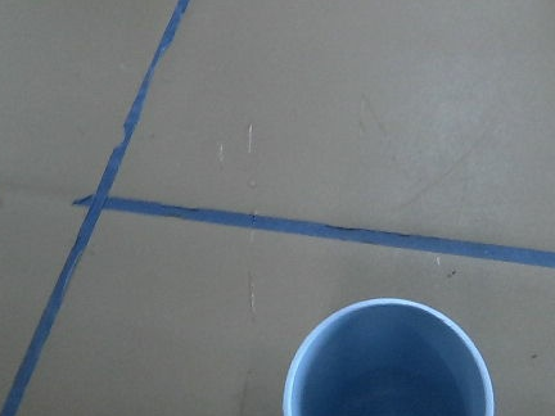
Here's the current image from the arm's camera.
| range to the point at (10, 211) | 16.7 inches |
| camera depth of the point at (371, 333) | 10.1 inches |
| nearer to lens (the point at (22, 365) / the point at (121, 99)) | The point at (22, 365) |
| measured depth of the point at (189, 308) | 14.3 inches |
